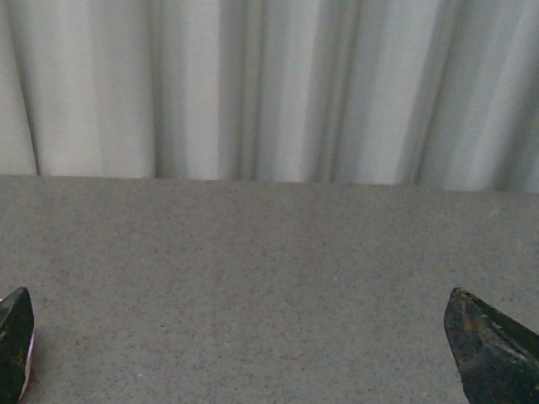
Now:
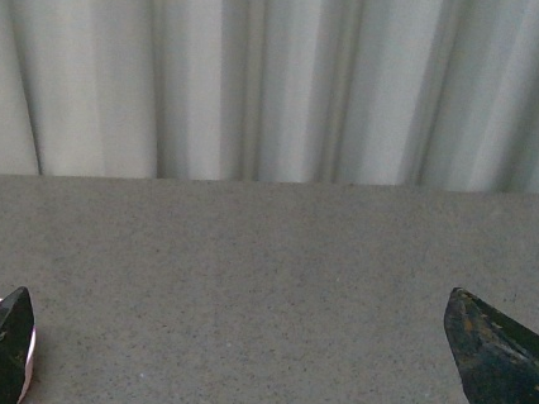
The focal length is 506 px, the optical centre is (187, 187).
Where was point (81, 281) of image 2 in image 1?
[79, 281]
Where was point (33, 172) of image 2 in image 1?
[31, 172]
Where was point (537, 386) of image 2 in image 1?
on the gripper
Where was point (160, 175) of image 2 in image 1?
[158, 175]
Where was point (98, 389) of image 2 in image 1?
[95, 389]
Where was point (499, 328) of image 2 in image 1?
on the gripper
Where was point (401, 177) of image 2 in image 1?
[399, 177]
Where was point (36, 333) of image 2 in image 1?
[34, 333]
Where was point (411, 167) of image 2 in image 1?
[409, 167]
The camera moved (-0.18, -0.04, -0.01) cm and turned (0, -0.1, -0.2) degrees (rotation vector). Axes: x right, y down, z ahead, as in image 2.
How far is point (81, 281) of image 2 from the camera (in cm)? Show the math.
Same point in image 1: (79, 281)
Lens distortion: small
Corrected for the turn = (79, 281) rotated by (0, 0.1, 0.2) degrees = (80, 281)
Shift in x = 80 - 81 = -1 px, too small to triangulate
Depth by eye ≈ 53.8 cm
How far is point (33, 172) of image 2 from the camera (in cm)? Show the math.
Same point in image 1: (31, 172)
Lens distortion: small
Corrected for the turn = (31, 172) rotated by (0, 0.1, 0.2) degrees = (32, 171)
Shift in x = 32 - 33 = -1 px, too small to triangulate
Depth by eye ≈ 74.5 cm
